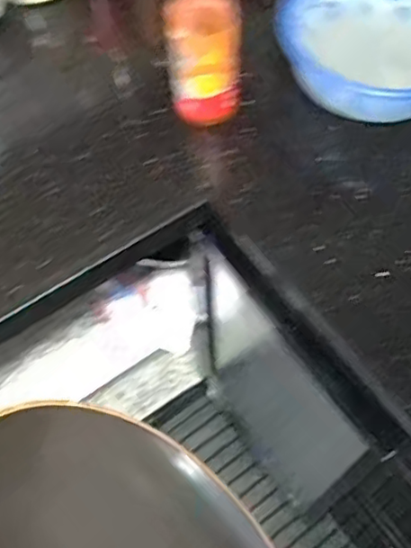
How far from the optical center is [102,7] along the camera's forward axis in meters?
0.92

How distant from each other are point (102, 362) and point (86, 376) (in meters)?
0.03

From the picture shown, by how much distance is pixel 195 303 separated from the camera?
102.1cm

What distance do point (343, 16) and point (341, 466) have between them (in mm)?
759

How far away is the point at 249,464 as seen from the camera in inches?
48.69

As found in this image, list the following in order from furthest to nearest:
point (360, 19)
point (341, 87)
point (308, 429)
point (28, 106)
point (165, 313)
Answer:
point (308, 429), point (165, 313), point (28, 106), point (360, 19), point (341, 87)

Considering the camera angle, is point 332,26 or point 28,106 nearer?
point 332,26

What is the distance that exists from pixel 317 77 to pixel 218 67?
11.9 centimetres

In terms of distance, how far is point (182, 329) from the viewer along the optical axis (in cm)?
103.4

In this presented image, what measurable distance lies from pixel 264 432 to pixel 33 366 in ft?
1.55

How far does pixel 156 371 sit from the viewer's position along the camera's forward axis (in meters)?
1.26

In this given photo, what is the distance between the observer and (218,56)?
0.64 m

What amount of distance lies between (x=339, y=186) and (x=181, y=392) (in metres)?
0.70

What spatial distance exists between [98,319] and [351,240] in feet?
1.68

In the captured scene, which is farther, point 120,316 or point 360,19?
point 120,316

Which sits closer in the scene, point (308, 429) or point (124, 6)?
point (124, 6)

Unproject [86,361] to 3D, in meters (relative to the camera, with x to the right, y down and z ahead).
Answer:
(-0.195, 0.144, 1.033)

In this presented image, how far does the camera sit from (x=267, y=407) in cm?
118.7

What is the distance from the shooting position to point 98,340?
3.394 ft

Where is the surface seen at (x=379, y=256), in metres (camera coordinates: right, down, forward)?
(0.185, -0.019, 0.641)

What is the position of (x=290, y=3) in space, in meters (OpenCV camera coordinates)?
(0.108, -0.346, 0.762)

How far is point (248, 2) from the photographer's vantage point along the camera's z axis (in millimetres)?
978

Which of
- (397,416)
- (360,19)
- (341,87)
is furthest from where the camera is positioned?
(360,19)
